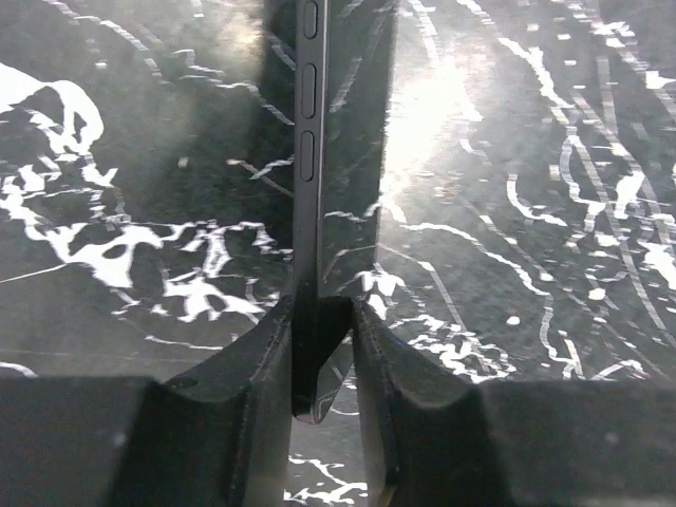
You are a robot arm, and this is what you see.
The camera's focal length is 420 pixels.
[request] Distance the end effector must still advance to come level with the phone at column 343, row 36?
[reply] 2.8in.
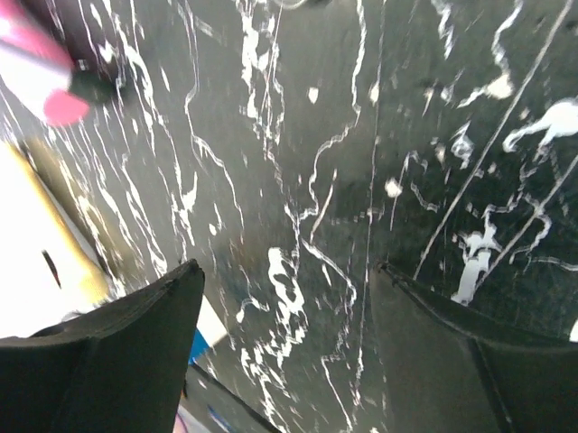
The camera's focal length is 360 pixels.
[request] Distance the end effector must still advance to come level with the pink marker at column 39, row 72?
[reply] 4.8in.
